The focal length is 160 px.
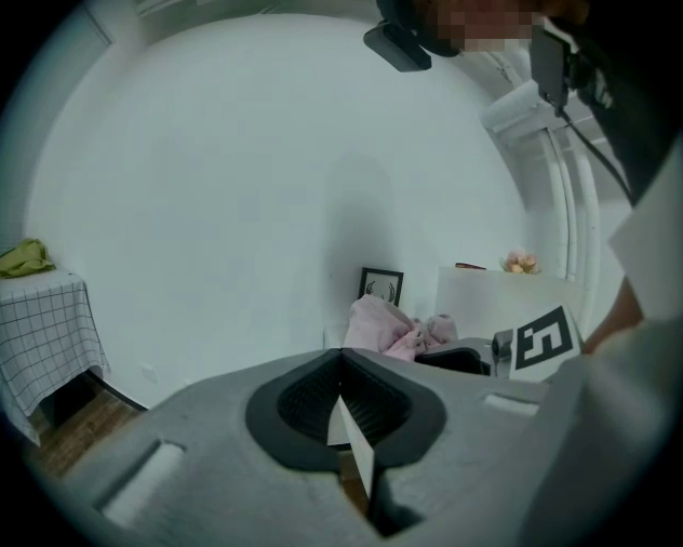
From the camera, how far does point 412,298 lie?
1.912ft

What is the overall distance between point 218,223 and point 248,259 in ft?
0.497

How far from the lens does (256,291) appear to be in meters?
0.470

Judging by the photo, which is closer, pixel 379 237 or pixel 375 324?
pixel 375 324

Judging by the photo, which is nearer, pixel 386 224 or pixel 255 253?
pixel 255 253

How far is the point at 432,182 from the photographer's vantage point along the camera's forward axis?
55.6 cm

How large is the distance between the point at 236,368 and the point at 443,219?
970mm

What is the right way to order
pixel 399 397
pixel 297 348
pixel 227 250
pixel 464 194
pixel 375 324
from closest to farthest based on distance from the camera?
pixel 399 397, pixel 375 324, pixel 227 250, pixel 297 348, pixel 464 194

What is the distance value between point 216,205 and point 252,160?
0.183 meters

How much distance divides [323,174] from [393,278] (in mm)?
419

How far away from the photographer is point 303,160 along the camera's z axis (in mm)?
456

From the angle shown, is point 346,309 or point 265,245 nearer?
point 265,245

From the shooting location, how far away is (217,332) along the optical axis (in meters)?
0.450

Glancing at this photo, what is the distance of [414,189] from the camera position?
542 mm

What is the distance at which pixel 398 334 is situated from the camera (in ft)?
0.859

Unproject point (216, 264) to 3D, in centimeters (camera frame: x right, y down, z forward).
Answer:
(-38.7, -2.9, 43.3)

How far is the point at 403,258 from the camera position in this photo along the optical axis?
0.559 m

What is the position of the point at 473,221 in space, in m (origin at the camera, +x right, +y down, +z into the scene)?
(0.618, -0.246, 0.620)

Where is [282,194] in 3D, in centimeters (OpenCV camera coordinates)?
(-18.1, -24.5, 45.6)

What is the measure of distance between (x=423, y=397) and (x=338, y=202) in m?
0.523

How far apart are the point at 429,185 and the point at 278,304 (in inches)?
27.92

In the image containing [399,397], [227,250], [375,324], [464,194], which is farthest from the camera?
[464,194]

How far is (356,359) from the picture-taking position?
89 mm
